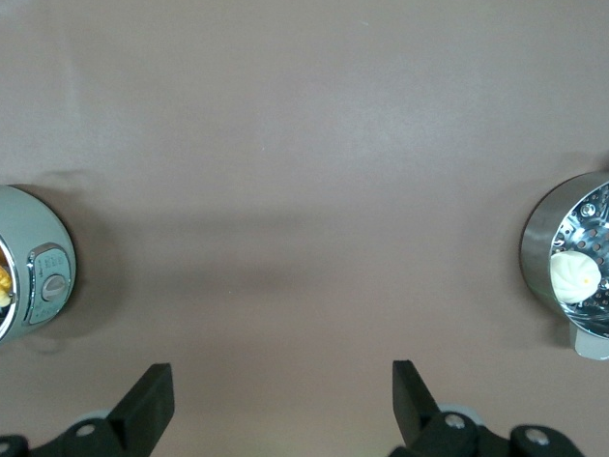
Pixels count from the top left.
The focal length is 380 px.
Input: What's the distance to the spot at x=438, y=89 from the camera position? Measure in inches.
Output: 21.3
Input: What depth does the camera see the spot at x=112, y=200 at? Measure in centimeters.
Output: 60.7
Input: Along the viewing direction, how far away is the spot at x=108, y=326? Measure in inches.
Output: 25.5
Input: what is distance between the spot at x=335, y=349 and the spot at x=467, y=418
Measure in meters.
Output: 0.545
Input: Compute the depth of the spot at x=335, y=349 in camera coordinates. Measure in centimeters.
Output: 62.5
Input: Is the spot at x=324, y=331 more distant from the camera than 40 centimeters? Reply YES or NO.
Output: YES
